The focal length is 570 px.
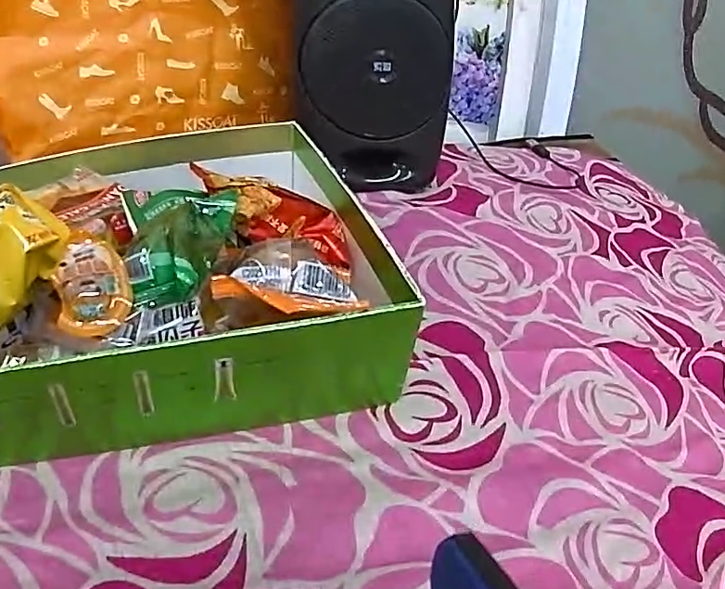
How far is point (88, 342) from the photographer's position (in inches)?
9.10

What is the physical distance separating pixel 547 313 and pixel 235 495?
24.0cm

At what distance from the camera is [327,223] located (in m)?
0.339

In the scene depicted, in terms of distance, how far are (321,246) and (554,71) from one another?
1.302ft

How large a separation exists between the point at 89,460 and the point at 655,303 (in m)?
0.403

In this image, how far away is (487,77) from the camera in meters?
0.578

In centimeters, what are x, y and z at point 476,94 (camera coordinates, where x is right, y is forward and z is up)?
(13.3, 58.6, 21.4)

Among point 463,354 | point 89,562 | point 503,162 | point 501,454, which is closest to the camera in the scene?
point 89,562

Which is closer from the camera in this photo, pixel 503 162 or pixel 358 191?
pixel 358 191

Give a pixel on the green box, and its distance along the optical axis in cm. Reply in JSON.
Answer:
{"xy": [144, 402], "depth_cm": 23.3}

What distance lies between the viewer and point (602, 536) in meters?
0.240

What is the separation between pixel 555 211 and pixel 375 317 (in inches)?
11.52

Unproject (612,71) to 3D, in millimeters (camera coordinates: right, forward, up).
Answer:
(312, 598, 264)

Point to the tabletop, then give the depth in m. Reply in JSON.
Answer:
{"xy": [635, 439], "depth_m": 0.297}

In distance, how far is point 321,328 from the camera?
24.2 cm

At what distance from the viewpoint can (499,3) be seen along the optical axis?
531 millimetres

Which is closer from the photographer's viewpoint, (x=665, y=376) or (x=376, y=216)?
(x=665, y=376)

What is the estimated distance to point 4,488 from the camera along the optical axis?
0.709 feet

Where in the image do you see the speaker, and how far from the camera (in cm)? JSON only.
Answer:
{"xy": [371, 49], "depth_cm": 38.8}

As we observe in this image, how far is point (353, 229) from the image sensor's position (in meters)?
0.325
